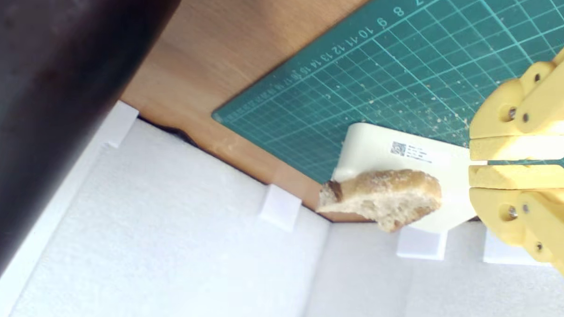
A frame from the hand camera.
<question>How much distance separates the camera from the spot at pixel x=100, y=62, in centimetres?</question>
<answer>17.0 centimetres</answer>
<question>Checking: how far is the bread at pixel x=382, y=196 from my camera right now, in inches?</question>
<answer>11.8 inches</answer>
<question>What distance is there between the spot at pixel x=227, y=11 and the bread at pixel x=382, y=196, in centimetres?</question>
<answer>20.4 centimetres</answer>
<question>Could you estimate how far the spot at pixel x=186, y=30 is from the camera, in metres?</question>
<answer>0.328 metres</answer>
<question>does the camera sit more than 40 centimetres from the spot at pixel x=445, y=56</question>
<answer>no</answer>
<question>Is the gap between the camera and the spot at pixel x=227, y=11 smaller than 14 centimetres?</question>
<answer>no</answer>
